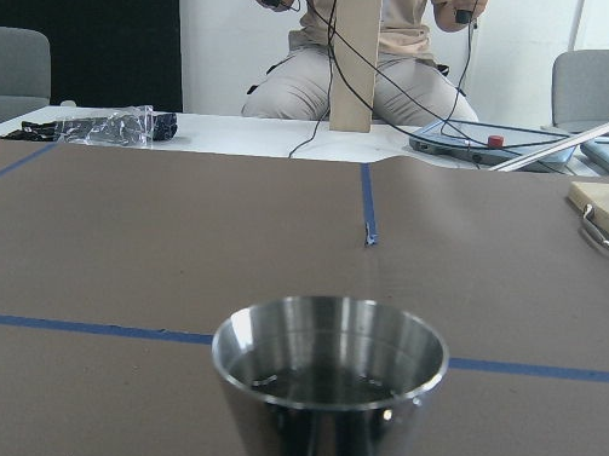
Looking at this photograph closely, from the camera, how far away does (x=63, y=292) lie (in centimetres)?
38.5

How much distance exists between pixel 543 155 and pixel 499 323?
72.4cm

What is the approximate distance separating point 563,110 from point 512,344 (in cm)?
196.5

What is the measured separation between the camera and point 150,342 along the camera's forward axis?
0.34 meters

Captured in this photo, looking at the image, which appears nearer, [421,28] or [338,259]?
[338,259]

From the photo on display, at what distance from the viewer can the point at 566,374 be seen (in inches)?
12.99

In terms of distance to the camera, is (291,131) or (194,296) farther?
(291,131)

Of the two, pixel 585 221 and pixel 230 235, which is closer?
pixel 230 235

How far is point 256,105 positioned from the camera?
1.46 meters

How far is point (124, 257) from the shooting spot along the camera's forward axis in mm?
438

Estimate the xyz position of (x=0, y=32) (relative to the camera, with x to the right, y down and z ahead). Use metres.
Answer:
(-1.089, -0.704, 1.972)

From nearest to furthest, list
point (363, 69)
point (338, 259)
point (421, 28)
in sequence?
point (338, 259) < point (363, 69) < point (421, 28)

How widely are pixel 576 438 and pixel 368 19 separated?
107.5 centimetres

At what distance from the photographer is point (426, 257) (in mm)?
465

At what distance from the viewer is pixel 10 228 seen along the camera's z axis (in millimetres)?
478

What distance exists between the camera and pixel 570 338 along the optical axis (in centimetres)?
36.6

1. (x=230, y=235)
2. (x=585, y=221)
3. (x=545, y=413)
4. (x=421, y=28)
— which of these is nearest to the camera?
(x=545, y=413)

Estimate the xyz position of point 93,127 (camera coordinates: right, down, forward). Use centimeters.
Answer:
(-37.6, -18.0, 99.1)

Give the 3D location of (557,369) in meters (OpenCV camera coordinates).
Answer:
(0.147, 0.083, 0.334)

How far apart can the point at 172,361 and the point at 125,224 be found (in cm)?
21.2

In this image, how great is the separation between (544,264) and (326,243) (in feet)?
0.58

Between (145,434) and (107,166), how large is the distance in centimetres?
44.9

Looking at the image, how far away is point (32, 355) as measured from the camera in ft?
1.04
